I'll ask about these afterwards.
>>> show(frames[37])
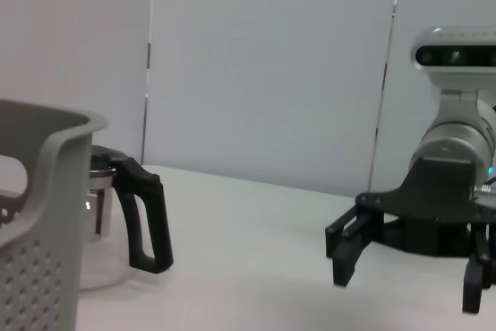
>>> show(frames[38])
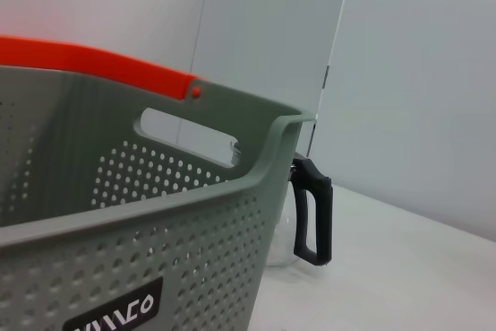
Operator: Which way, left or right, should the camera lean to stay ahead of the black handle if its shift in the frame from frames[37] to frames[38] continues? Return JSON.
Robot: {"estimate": "right"}
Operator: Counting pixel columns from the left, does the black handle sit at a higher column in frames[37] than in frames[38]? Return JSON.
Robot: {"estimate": "no"}
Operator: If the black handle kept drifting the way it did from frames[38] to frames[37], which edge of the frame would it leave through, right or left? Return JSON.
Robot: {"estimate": "left"}
